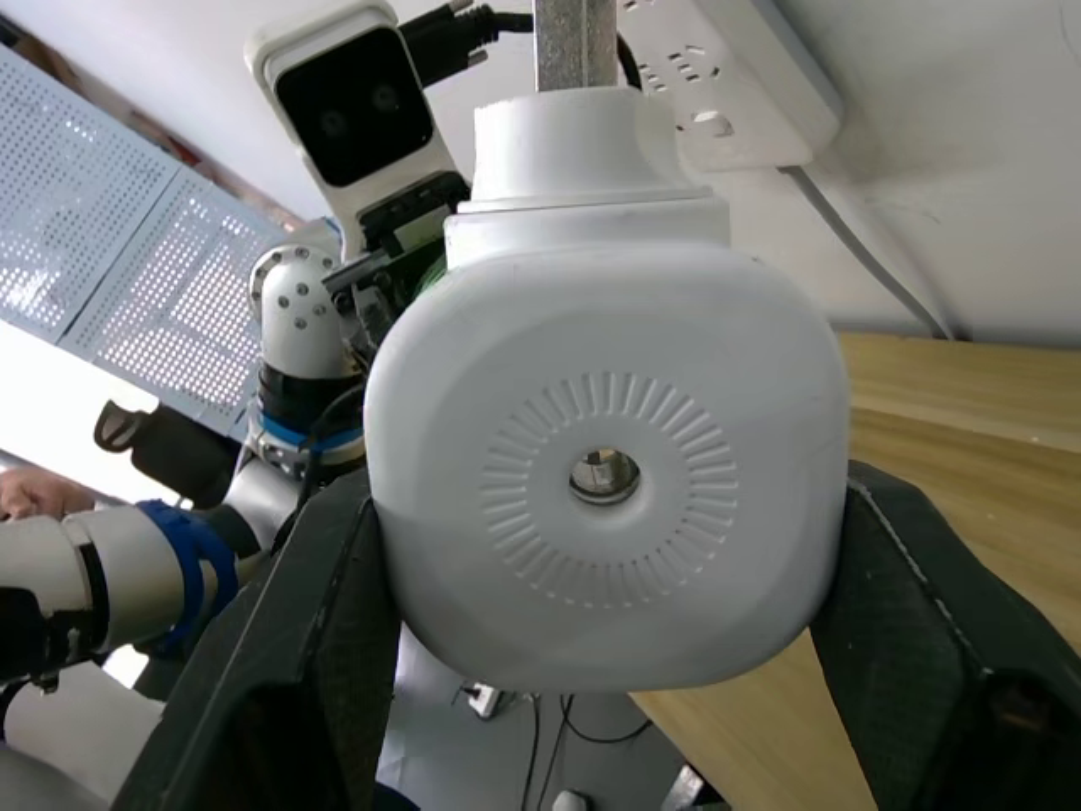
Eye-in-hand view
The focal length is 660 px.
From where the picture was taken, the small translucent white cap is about 8cm away.
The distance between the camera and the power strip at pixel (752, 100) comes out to 29cm.
